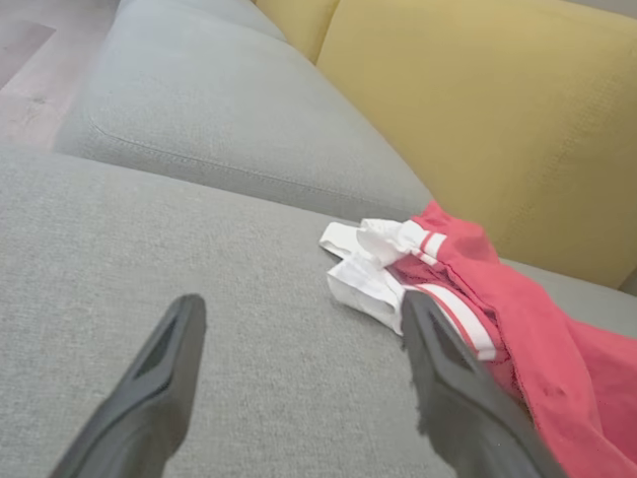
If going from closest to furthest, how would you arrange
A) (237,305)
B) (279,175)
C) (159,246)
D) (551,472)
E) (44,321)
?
(551,472)
(44,321)
(237,305)
(159,246)
(279,175)

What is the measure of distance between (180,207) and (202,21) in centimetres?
100.5

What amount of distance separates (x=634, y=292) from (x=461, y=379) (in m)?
0.941

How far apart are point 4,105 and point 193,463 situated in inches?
55.71

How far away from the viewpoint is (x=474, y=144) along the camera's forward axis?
32.54 inches

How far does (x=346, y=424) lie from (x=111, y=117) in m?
0.501

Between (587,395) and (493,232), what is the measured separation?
527 millimetres

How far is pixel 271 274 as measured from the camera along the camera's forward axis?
34.4 cm

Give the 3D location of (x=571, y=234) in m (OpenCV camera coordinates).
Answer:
(0.378, -0.005, 0.753)

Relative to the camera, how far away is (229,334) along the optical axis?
27.6 cm

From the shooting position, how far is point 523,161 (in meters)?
0.726

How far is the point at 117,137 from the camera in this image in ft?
1.898

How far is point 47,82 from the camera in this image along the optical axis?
1.528 meters

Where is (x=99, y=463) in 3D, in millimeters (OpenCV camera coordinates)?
(-29, 30, 63)

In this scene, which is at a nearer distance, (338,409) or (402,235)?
(338,409)

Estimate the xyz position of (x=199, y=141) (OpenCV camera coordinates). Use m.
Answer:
(-0.148, -0.121, 0.618)

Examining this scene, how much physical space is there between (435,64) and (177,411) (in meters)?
1.006

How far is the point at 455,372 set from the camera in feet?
0.266

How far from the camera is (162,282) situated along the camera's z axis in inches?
11.64

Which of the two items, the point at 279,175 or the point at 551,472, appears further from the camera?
the point at 279,175

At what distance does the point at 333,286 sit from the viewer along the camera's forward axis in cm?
33.8

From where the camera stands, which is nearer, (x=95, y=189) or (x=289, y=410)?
(x=289, y=410)

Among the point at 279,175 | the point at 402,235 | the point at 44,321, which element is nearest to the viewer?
the point at 44,321
